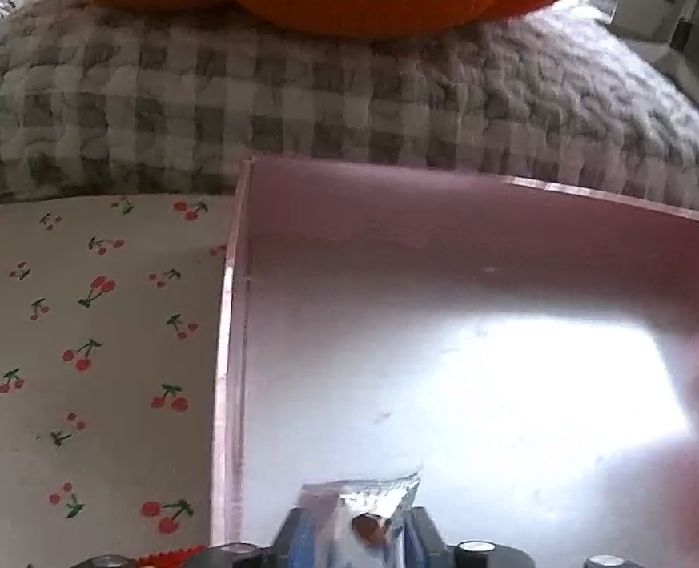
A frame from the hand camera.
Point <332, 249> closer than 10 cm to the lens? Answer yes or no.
no
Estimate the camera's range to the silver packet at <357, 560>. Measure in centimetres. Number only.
12.6
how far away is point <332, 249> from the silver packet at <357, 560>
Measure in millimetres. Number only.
176
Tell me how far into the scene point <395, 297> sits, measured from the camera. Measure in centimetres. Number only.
26.6
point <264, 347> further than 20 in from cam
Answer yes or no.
no
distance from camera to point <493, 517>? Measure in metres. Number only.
0.190
